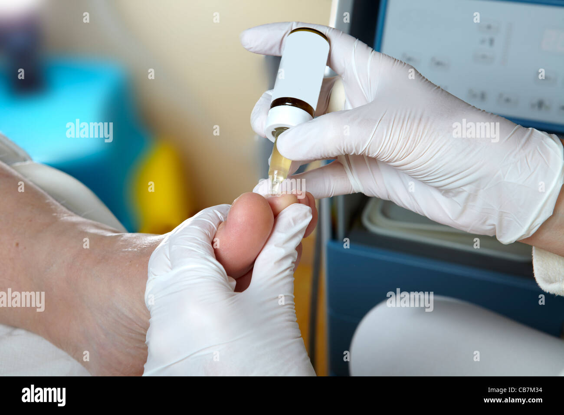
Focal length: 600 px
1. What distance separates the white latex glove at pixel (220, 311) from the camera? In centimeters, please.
Roughly 32.2cm.
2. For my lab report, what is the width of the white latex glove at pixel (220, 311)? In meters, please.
Roughly 0.098m.
